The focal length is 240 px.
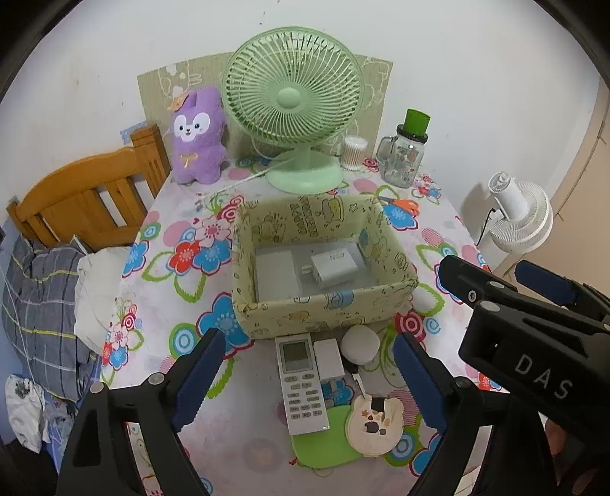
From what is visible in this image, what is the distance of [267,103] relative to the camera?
276mm

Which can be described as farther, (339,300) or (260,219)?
(260,219)

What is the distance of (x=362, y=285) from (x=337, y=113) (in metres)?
0.259

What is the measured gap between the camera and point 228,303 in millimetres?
315

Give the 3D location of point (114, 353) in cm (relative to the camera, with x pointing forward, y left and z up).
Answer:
(24.7, 29.2, -13.1)

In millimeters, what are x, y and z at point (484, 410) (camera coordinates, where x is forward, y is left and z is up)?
(51, -60, -49)

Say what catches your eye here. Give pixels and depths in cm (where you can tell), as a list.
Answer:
- round white puck (360, 343): 27.1 cm
- white charger (334, 267): 31.6 cm
- bear-shaped mirror (374, 422)
- green fan (294, 103): 27.1 cm
- cotton-swab jar (353, 153): 49.3 cm
- flat white block (276, 277): 30.2 cm

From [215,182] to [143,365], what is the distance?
0.403 metres

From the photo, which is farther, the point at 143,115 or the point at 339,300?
the point at 143,115

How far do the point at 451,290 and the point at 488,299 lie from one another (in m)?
0.033

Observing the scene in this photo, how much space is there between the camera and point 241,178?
0.490 meters

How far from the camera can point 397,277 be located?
273mm

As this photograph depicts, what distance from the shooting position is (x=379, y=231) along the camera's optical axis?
0.303 m

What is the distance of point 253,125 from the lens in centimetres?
32.4

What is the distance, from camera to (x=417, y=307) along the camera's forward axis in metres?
0.325

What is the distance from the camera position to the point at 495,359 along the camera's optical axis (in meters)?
0.050

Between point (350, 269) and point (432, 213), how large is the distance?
0.289 meters

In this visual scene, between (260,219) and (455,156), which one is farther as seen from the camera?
(455,156)
